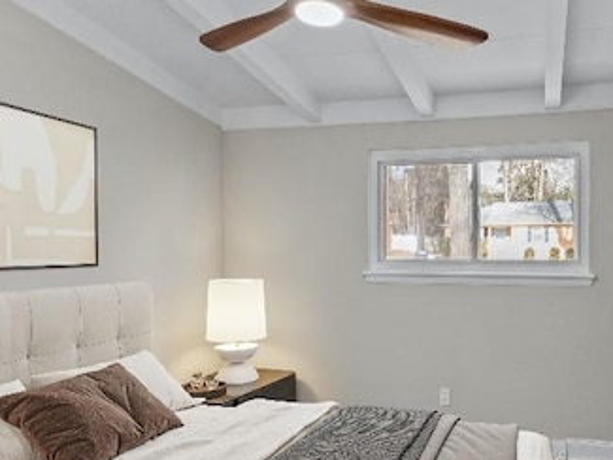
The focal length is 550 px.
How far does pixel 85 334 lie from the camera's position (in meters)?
3.11

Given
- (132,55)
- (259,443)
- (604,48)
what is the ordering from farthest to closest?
(132,55) > (604,48) > (259,443)

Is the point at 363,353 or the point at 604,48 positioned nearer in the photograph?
the point at 604,48

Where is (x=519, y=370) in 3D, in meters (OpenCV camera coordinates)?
(1.48, 0.98, 3.55)

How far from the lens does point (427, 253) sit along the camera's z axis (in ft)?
13.0

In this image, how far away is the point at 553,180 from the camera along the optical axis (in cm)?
360

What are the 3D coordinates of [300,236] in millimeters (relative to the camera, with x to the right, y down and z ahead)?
(-12, 54, 4267)

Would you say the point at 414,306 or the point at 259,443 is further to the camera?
the point at 414,306

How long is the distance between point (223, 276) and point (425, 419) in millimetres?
2431

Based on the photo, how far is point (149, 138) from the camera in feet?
12.4

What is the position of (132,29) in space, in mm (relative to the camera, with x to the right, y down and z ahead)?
(-928, -1123, 3405)

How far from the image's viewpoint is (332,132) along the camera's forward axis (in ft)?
13.8

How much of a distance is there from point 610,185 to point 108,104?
124 inches

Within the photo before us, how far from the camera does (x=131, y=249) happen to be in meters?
3.61

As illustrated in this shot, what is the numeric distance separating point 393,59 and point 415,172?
1186 millimetres

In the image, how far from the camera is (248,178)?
446 cm

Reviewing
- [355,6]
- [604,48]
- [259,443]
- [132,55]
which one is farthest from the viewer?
[132,55]

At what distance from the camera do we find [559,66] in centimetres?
291

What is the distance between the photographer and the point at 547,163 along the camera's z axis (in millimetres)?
3619

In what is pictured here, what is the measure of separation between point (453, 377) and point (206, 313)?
1.86 m

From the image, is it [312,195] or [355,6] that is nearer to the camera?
[355,6]

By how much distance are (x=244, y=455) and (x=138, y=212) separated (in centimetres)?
192

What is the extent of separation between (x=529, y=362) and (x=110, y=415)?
256 centimetres
